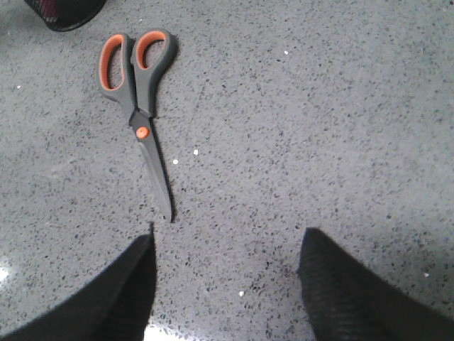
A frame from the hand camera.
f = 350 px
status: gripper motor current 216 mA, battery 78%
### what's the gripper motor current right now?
the gripper motor current is 216 mA.

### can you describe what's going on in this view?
a pair of closed scissors with grey and orange handles lies on a speckled grey surface. a dark object is partly visible at the top left corner, and two dark gripper fingers show at the bottom edge.

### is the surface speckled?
yes, it's grey with lots of little specks.

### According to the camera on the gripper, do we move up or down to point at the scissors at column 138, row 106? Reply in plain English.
In the gripper's camera frame, the direction toward the scissors at column 138, row 106 is up.

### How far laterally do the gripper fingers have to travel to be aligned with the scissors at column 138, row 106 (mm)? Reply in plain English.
The side-to-side move that centers the gripper on the scissors at column 138, row 106 is 75 millimetres left.

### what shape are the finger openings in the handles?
rounded, elongated loops

